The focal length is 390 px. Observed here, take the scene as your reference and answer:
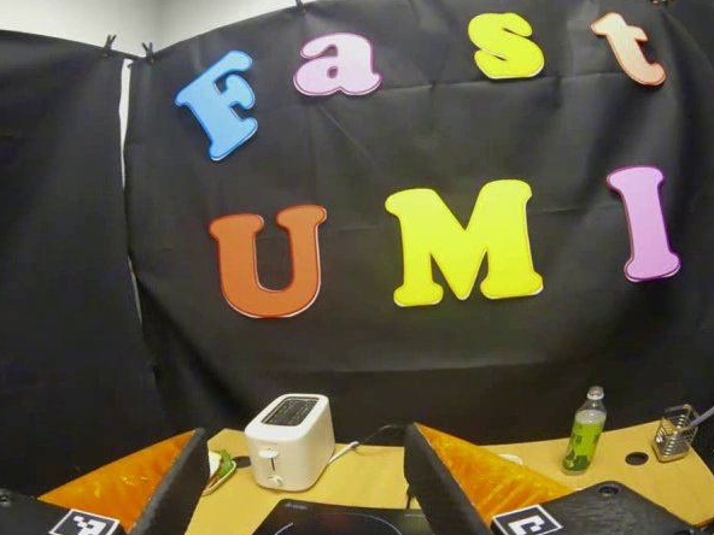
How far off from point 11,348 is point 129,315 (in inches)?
14.17

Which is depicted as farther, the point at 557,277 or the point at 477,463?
the point at 557,277

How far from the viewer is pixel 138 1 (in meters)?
1.235

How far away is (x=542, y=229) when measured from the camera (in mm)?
789

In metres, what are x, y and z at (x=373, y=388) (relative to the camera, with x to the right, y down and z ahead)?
(0.043, 0.319, 0.858)

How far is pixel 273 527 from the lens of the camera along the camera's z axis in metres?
0.445

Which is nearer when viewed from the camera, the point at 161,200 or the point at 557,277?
the point at 557,277

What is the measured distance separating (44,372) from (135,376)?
0.270m

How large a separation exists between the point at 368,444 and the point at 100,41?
1.674m

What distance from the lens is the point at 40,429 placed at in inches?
24.25

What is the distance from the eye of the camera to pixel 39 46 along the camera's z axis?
0.634 m

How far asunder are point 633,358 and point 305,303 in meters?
0.825

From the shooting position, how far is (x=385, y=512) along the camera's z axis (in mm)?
483

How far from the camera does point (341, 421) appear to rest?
87.2 cm

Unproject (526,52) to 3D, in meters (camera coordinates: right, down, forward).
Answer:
(0.443, -0.604, 0.759)

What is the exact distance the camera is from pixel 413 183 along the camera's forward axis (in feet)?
2.757

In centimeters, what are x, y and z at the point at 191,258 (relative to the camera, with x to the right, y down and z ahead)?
(-43.0, -2.7, 93.8)

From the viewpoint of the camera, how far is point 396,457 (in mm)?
726

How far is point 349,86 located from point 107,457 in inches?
49.69

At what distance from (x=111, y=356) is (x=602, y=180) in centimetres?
131.5
